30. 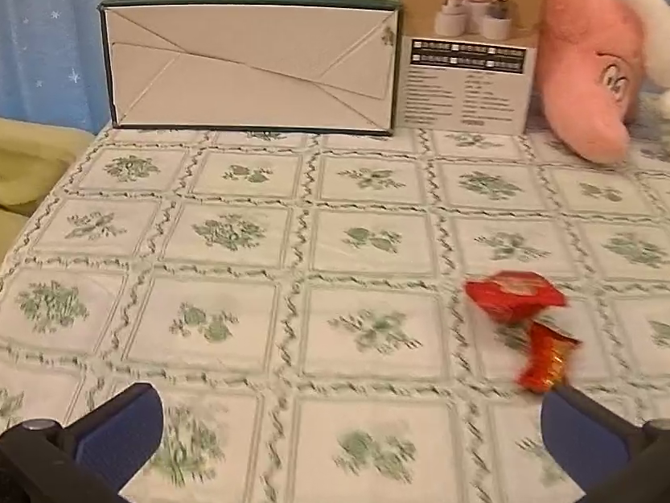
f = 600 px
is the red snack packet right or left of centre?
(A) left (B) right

B

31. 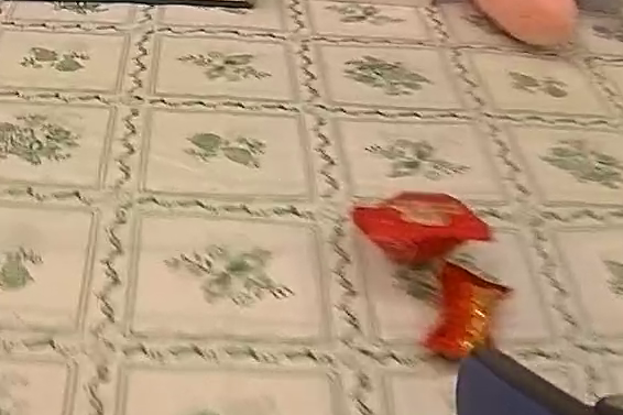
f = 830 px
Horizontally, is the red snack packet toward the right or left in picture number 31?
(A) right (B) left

A

